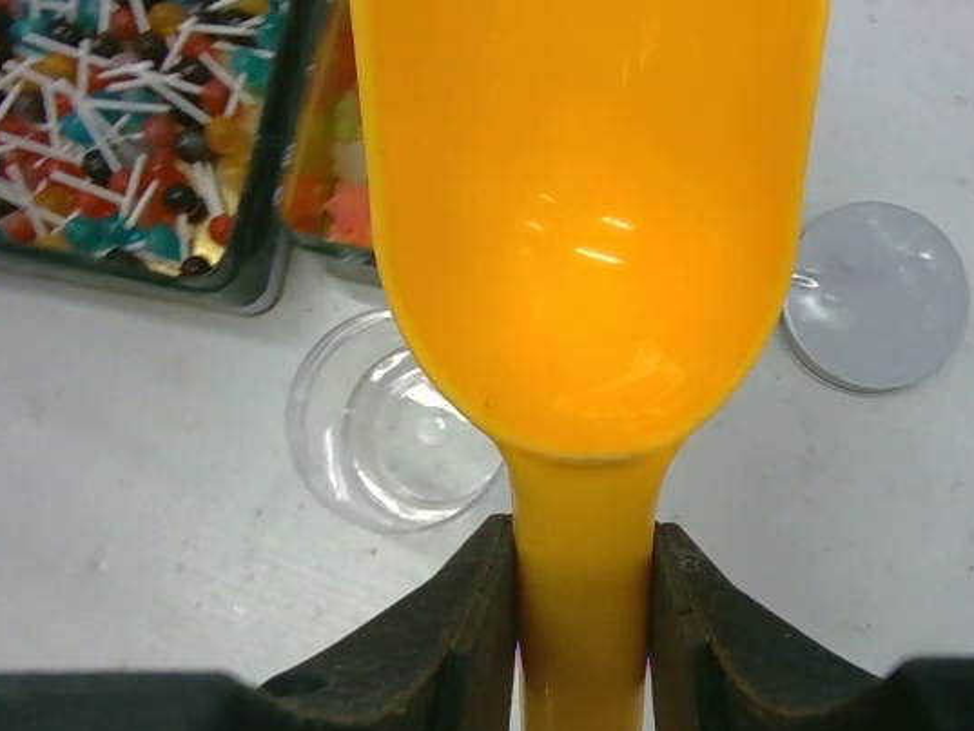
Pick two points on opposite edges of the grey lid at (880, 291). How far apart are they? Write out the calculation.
True span ≈ 8.3 cm
Endpoints: (857, 391), (901, 207)
Apparent span = √((901 − 857)² + (391 − 207)²) = 189 px
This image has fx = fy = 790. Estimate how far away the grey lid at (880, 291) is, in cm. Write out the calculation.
Distance from the camera = focal length × true span ÷ apparent span = 790 × 8.3 ÷ 189 = 34.7 cm
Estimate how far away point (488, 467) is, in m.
0.336
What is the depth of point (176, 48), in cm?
33.3
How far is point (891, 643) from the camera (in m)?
0.337
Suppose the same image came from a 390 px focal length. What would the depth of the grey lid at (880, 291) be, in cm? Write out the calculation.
Distance from the camera = focal length × true span ÷ apparent span = 390 × 8.3 ÷ 189 = 17.1 cm
